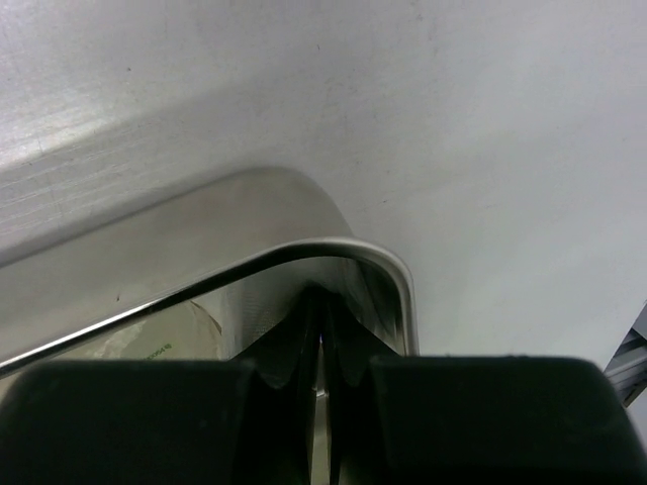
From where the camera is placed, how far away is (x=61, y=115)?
0.09 metres

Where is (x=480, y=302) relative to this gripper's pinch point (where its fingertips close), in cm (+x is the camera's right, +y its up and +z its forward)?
(8.2, -1.2, 4.7)

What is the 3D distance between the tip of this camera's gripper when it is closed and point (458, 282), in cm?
7.1

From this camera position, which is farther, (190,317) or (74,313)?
(190,317)

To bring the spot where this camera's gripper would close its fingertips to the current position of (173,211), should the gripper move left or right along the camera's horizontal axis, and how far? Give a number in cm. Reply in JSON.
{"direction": "left", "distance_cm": 3.5}

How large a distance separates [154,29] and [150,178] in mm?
36

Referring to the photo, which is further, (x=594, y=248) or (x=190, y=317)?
(x=594, y=248)

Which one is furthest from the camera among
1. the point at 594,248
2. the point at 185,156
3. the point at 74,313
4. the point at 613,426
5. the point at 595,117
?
the point at 594,248

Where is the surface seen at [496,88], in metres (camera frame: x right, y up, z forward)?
(0.054, 0.047, 0.121)

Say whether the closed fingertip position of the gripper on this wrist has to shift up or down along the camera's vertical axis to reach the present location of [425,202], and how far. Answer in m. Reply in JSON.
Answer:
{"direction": "up", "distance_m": 0.032}

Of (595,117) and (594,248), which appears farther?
(594,248)

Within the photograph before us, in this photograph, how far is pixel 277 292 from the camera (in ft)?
0.42

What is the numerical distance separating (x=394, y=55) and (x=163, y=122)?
62mm

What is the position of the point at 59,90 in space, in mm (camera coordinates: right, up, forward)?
(-57, 33, 85)

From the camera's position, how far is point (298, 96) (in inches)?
4.05

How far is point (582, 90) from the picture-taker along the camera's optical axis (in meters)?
0.13

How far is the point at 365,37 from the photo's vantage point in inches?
3.90

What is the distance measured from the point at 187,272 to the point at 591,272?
0.22m

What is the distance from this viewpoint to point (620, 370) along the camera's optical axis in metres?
0.35

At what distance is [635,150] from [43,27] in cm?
20.2

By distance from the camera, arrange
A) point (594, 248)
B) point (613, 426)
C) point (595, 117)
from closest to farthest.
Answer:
point (613, 426)
point (595, 117)
point (594, 248)

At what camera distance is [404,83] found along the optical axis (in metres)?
0.11

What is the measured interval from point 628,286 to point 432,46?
0.22 meters

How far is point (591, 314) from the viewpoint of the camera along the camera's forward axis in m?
0.25

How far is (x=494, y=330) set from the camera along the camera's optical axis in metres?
0.22

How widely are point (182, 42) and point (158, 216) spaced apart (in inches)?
1.65

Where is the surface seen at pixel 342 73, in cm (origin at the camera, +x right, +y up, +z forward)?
(0.5, 4.4, 10.3)
